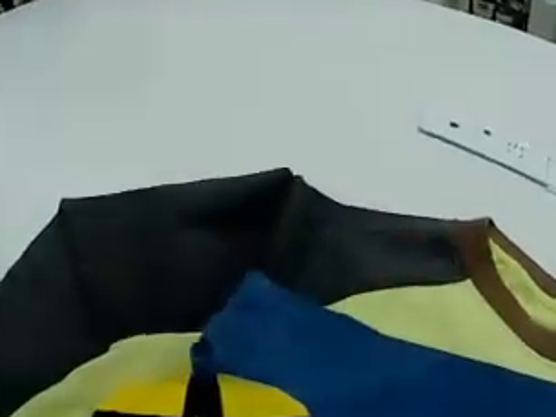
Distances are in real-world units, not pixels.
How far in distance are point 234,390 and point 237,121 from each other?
0.257 m

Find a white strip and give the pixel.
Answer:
(540, 175)

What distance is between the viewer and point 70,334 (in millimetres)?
163

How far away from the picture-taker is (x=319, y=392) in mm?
143

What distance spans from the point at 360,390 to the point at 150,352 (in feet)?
0.304

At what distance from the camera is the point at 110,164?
272mm

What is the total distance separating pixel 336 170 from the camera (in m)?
0.270

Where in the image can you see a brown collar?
(540, 314)

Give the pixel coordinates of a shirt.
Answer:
[121,294]

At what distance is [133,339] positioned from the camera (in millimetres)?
161

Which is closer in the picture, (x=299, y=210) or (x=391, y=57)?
(x=299, y=210)

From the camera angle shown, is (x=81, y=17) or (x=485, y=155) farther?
(x=81, y=17)

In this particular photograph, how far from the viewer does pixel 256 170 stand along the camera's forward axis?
0.268 m

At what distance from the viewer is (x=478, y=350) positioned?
0.524 ft

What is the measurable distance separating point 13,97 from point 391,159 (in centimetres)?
44.1

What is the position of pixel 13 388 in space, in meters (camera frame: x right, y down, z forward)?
(-0.120, 0.089, 0.136)

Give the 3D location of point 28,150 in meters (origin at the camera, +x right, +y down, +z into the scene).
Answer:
(-0.222, -0.053, 0.290)

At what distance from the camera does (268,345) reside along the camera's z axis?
0.507 ft

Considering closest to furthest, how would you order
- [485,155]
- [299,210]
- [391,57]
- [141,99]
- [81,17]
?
1. [299,210]
2. [485,155]
3. [141,99]
4. [391,57]
5. [81,17]

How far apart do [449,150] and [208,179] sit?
19.8cm
